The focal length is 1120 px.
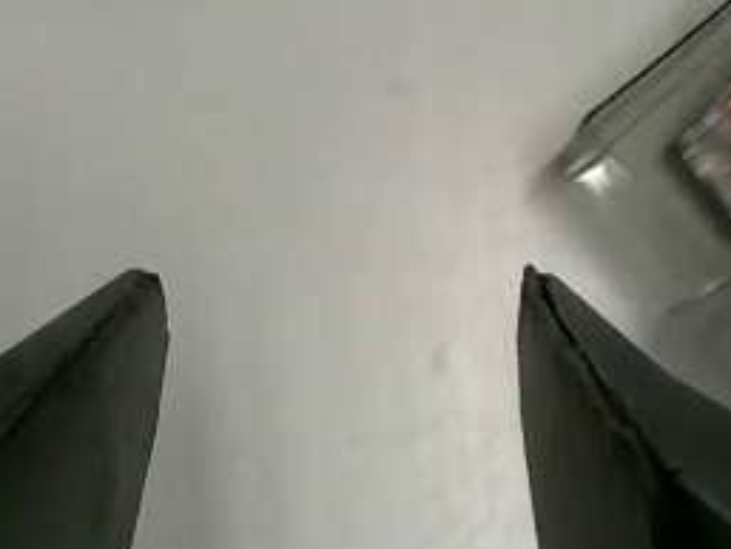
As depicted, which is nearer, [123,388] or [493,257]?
[123,388]

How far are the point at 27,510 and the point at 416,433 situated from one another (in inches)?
12.06

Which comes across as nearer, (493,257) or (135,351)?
(135,351)

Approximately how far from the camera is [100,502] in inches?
4.72

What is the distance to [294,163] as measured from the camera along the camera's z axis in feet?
1.345

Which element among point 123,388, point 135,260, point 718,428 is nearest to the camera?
point 718,428

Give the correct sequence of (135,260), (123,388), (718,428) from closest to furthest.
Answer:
(718,428)
(123,388)
(135,260)

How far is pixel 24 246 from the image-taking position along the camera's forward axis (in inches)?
15.85

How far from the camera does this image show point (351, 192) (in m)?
0.409

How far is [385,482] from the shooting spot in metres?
0.394

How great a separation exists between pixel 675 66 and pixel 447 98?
0.089 m

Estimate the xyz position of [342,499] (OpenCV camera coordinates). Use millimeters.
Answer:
(-8, 77, 392)

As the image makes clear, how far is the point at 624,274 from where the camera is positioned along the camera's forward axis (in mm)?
407

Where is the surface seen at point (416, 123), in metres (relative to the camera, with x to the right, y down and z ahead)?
(0.019, -0.057, 0.414)

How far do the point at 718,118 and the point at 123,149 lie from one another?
0.706ft

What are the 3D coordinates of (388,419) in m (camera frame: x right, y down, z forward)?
(0.008, 0.050, 0.397)

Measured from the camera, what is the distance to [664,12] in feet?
1.389

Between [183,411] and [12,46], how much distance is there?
0.150 meters

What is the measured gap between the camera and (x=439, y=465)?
39.5 cm

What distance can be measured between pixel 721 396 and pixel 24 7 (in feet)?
0.968

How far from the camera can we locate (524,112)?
1.363 feet

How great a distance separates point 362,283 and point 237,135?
7.2 centimetres

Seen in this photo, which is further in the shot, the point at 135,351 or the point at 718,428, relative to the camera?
the point at 135,351
